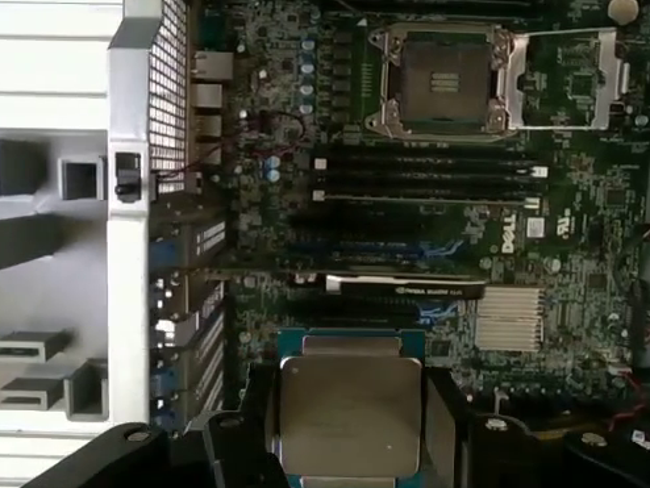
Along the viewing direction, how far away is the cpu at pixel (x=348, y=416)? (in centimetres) It's about 16.0 centimetres away.
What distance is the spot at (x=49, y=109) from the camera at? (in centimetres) That's 36.5 centimetres.
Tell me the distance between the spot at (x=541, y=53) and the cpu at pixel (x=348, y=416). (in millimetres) roughly 291 millimetres
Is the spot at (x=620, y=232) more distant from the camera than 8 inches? yes
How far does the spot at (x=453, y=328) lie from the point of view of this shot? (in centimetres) Around 36.7 centimetres.
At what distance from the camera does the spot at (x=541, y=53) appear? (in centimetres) Roughly 34.4 centimetres.
